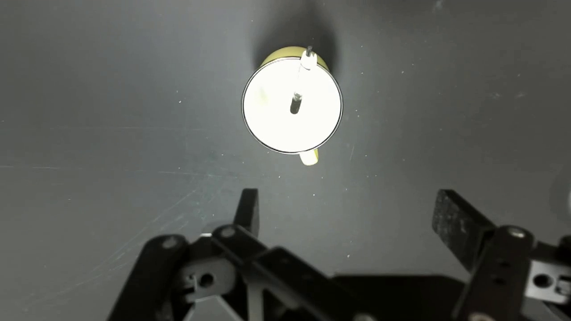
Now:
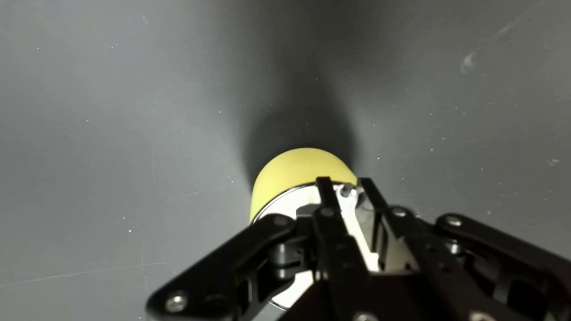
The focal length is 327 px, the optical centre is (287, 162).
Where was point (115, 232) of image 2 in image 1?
[165, 100]
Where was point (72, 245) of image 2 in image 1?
[136, 105]
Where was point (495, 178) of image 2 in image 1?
[447, 102]
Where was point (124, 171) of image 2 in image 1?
[177, 54]
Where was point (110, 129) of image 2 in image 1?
[171, 21]
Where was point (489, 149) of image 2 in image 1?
[445, 78]
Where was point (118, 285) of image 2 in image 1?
[163, 140]
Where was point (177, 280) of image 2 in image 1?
on the gripper
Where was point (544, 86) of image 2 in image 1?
[496, 32]
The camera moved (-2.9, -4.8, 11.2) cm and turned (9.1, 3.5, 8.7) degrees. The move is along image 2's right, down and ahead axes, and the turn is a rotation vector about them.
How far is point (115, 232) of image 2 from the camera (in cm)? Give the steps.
Same point in image 1: (165, 100)
Lens distortion: small
Without the rotation = (165, 100) rotated by (-9.1, -3.5, -8.7) degrees = (139, 172)
Disparity in y = 172 - 232 = -60 px
Pixels from centre = 172 - 162 = 10 px
Depth = (focal length · move down - pixels from centre · move ahead) / disparity = (327 · (-4.8) - 10 · 11.2) / (-60) = (-1569.6 - 112) / (-60) = -1681.6 / (-60) = 28.0 cm
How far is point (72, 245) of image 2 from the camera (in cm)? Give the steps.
Same point in image 1: (136, 105)
Lens distortion: small
Without the rotation = (136, 105) rotated by (-9.1, -3.5, -8.7) degrees = (110, 182)
Disparity in y = 182 - 245 = -63 px
Pixels from centre = 182 - 162 = 20 px
Depth = (focal length · move down - pixels from centre · move ahead) / disparity = (327 · (-4.8) - 20 · 11.2) / (-63) = (-1569.6 - 224) / (-63) = -1793.6 / (-63) = 28.5 cm
